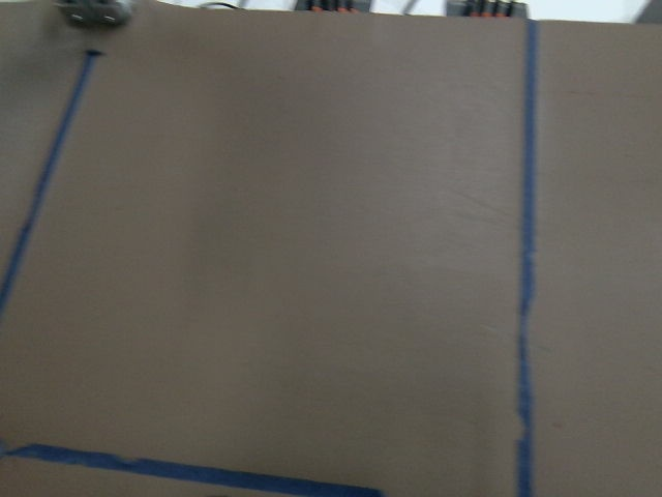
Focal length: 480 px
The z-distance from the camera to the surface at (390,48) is 418 mm.
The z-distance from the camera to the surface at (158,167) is 387 mm.
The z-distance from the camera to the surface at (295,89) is 407 mm.
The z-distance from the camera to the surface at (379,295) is 350 mm.
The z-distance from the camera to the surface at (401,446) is 318 mm.
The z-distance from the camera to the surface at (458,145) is 387 mm.
